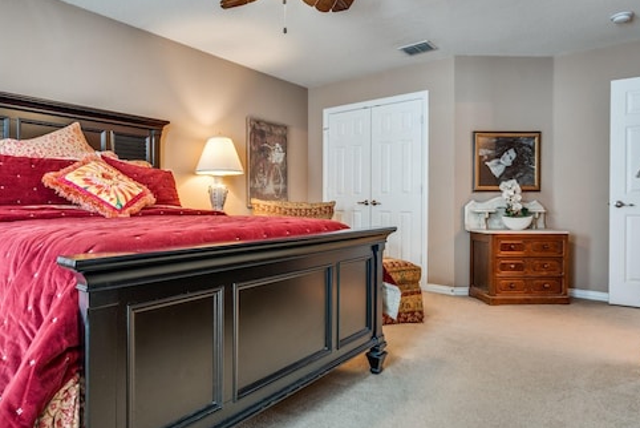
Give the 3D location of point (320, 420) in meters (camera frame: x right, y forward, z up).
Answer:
(0.00, 1.88, -0.89)

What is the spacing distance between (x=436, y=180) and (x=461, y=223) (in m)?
0.53

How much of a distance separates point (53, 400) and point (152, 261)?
42 cm

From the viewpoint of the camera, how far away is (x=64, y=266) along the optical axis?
1023 mm

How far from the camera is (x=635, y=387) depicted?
2313mm

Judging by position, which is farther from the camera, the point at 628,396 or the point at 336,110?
the point at 336,110

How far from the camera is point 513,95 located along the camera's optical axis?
4.49 metres

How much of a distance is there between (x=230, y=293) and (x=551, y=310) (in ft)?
11.1

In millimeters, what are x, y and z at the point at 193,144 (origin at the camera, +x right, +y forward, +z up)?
(-1255, 4040, 688)

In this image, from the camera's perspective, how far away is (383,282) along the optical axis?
8.40 ft

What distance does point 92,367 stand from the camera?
3.56 feet

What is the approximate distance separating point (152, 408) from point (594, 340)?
2.97m

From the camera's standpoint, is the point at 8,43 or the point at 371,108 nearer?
the point at 8,43

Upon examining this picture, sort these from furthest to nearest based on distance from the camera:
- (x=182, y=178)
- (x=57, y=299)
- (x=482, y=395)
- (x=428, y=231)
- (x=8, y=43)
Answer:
(x=428, y=231) > (x=182, y=178) > (x=8, y=43) > (x=482, y=395) > (x=57, y=299)

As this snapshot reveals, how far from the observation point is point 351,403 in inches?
80.5

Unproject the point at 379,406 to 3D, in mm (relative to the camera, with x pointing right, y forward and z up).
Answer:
(267, 2025, -886)

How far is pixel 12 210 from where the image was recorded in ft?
6.65

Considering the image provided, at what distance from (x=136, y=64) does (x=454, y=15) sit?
2.70 metres

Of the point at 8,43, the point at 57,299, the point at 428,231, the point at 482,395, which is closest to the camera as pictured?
the point at 57,299

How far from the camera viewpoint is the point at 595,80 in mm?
4275

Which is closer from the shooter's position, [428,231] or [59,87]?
[59,87]

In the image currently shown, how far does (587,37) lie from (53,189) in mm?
4543

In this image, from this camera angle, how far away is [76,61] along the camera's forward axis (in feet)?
10.1
